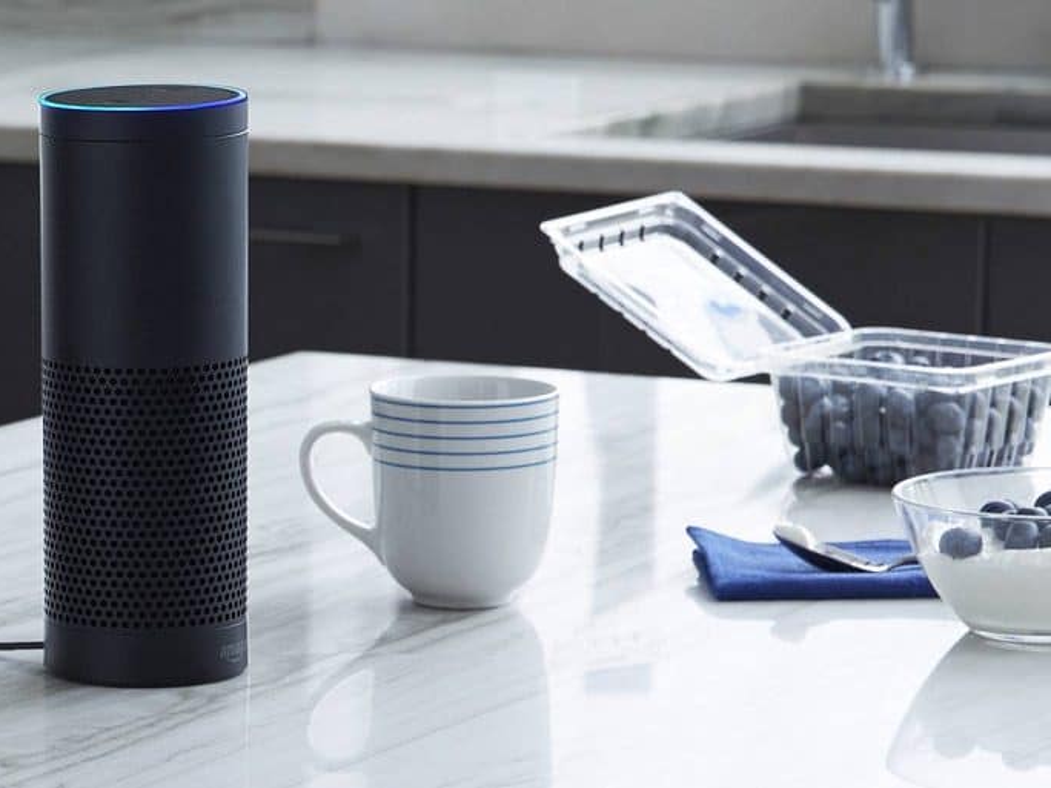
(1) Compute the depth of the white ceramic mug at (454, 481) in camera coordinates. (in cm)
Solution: Its depth is about 178.6 cm.
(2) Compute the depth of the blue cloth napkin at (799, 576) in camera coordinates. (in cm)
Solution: Its depth is about 184.1 cm.
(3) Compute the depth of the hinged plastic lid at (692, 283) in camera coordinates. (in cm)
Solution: Its depth is about 219.6 cm.
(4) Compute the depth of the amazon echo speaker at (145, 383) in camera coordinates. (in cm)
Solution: Its depth is about 166.7 cm.
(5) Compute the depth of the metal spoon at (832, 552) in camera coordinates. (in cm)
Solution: Its depth is about 187.1 cm.
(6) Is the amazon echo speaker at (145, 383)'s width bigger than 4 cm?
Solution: yes
